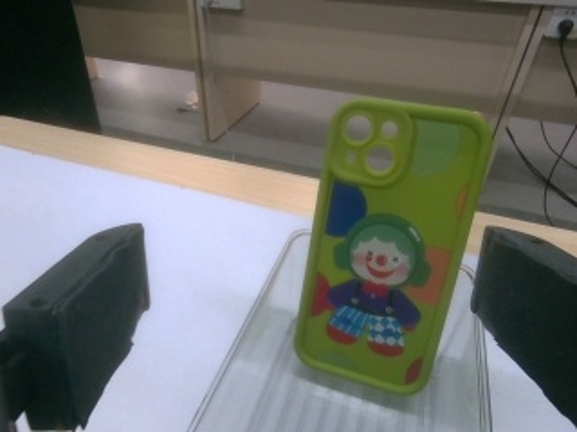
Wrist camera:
[request] Please tell me whether the spot at pixel (175, 197) or the spot at pixel (264, 179) is farther from the camera.
[reply] spot at pixel (264, 179)
[request] What is the distance between the camera and the spot at pixel (305, 380)? Use cm. Leave out the unit.
[reply] 23.0
[request] What's the distance to the spot at pixel (498, 121) from the camera position? Use cm. Leave out the unit.
[reply] 143.5
[request] The spot at pixel (455, 364) vs the spot at pixel (11, 270), which is nearer the lens?
[reply] spot at pixel (455, 364)
[request] Need depth of the spot at pixel (143, 357) from the camera. Use cm. Leave out the unit.
[reply] 23.9
[request] Kindly provide the distance between the spot at pixel (175, 197) and the spot at pixel (455, 364). Use cm. Leave out the unit.
[reply] 27.4
